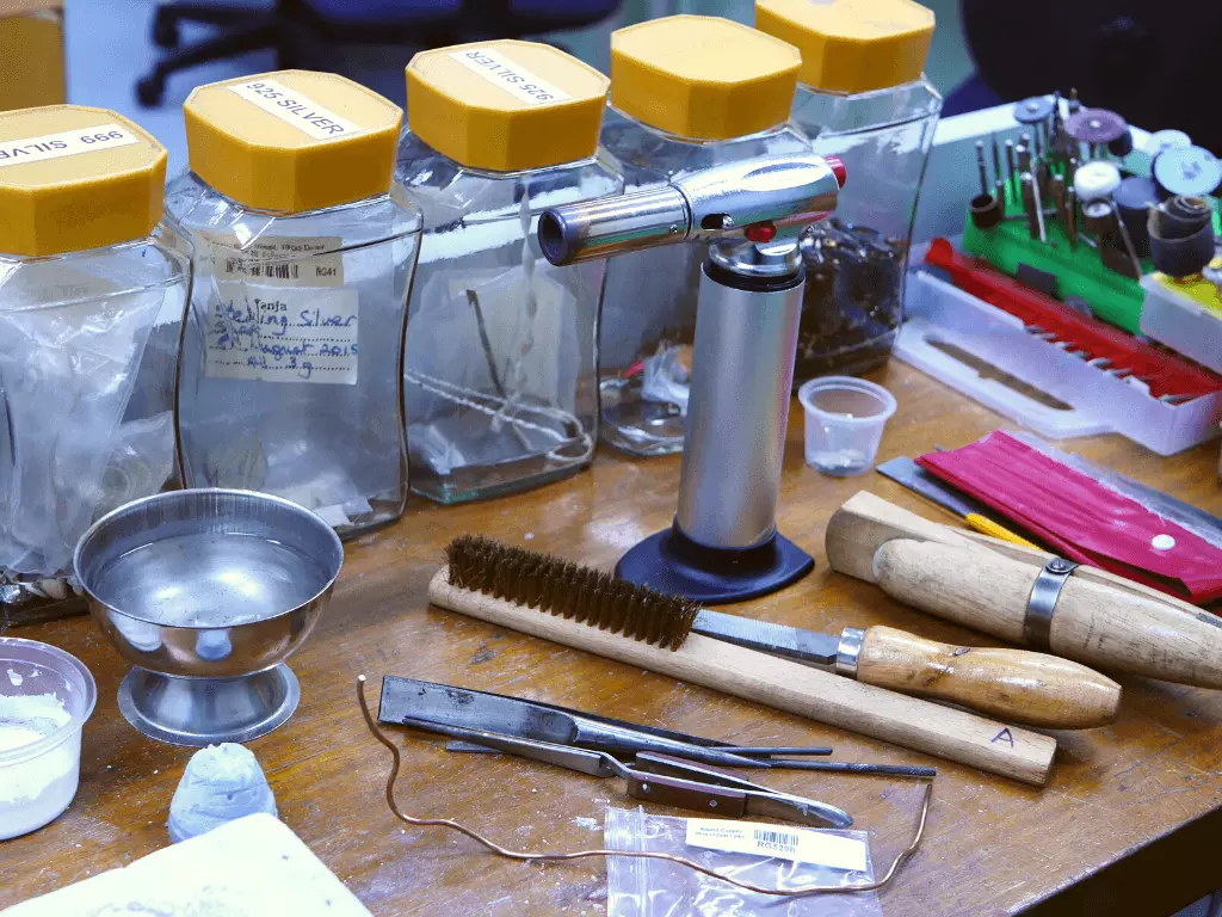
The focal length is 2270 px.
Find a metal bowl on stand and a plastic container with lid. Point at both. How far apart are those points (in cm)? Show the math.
Metal bowl on stand: at (208, 607), depth ≈ 81.8 cm
Plastic container with lid: at (295, 295), depth ≈ 86.7 cm
Offset in the image plane ≈ 11.9 cm
Depth offset = 86.7 - 81.8 = 4.9 cm
Straight-line distance = √(offset in the image plane² + depth offset²) = √(11.9² + 4.9²) = 12.9 cm
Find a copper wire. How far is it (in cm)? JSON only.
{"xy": [641, 856], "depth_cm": 76.1}
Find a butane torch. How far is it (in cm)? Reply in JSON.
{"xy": [722, 359], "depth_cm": 85.8}
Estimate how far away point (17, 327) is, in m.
0.798
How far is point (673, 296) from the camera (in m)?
1.010
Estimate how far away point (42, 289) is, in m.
0.800
